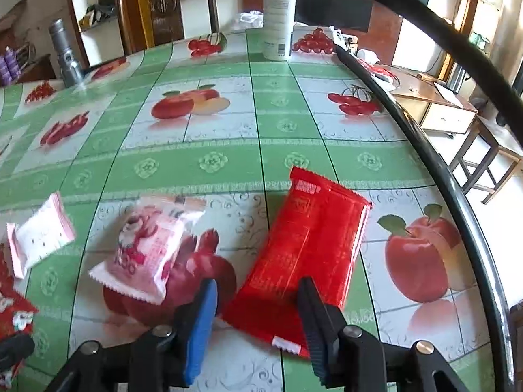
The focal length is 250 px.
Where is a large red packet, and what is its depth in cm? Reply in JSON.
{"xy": [307, 255], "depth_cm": 13.1}
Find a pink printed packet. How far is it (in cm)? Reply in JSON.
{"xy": [148, 247], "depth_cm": 12.9}
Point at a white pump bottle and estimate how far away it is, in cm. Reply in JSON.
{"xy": [278, 12], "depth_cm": 25.4}
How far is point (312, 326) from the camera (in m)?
0.085
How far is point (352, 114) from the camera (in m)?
0.238
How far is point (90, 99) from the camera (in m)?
0.287
